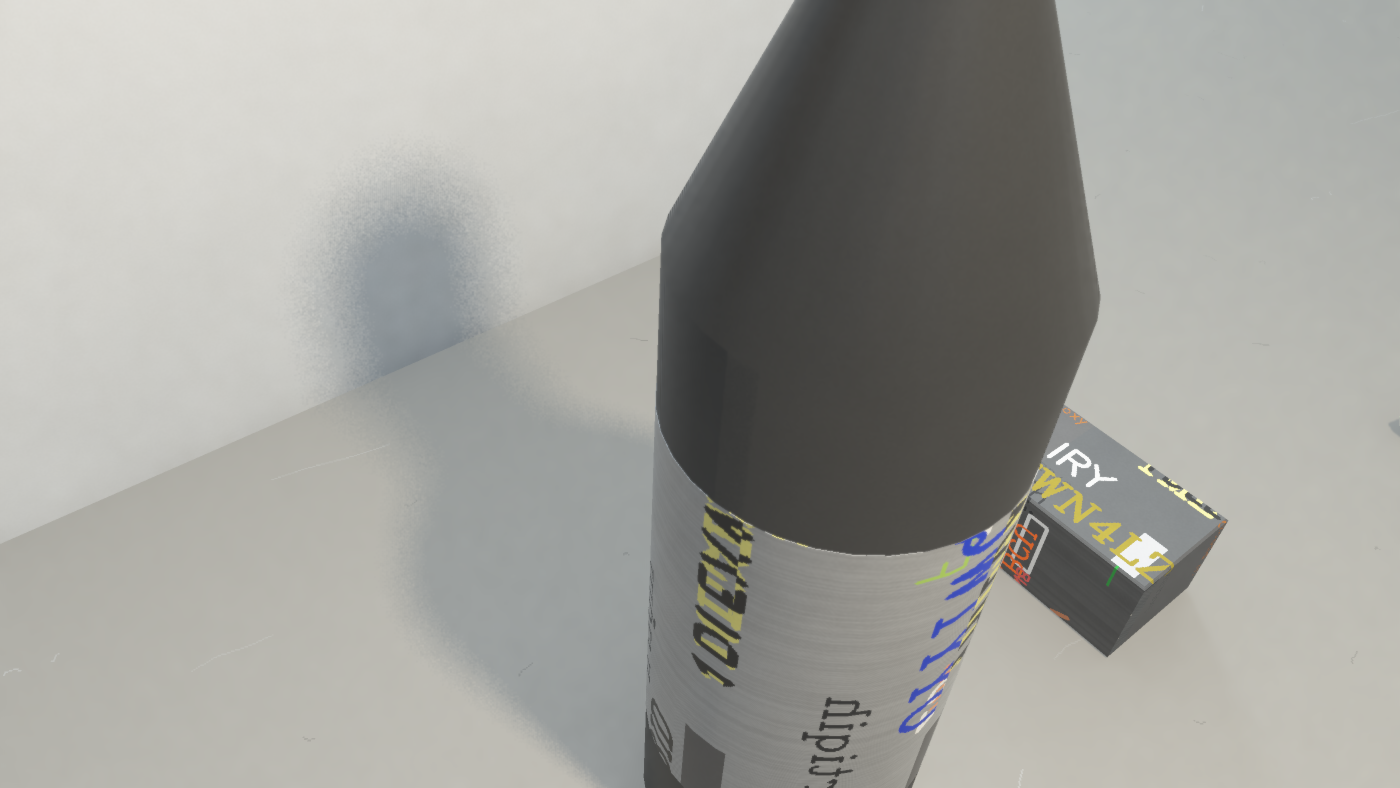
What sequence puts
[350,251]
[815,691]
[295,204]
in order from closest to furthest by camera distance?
[815,691] < [295,204] < [350,251]

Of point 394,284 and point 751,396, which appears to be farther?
point 394,284

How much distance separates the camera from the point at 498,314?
45.0cm

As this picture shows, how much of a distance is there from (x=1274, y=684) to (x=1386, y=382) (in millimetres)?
181

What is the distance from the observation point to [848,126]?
0.150 meters

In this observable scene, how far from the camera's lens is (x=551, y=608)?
354 mm

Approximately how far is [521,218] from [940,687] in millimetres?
265

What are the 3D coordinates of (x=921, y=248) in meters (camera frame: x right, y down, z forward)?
(0.031, -0.021, 0.153)

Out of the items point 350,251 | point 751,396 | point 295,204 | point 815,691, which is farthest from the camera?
point 350,251

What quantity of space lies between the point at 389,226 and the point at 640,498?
133mm

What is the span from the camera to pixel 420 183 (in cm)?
38.7

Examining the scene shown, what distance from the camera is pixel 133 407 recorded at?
0.364 m

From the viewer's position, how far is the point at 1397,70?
673mm

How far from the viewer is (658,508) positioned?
22.0 cm

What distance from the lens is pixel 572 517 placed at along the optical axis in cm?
38.2

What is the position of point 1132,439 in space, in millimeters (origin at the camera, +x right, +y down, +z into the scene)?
(170, 18, 424)

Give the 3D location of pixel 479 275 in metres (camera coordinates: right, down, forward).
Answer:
(-0.088, -0.047, 0.431)

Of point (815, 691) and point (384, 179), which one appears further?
point (384, 179)

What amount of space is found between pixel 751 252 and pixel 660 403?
0.048 metres

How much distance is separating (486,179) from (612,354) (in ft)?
0.286

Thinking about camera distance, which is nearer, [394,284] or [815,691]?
[815,691]

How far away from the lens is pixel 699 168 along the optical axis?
180 millimetres

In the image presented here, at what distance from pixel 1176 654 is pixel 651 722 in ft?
0.605
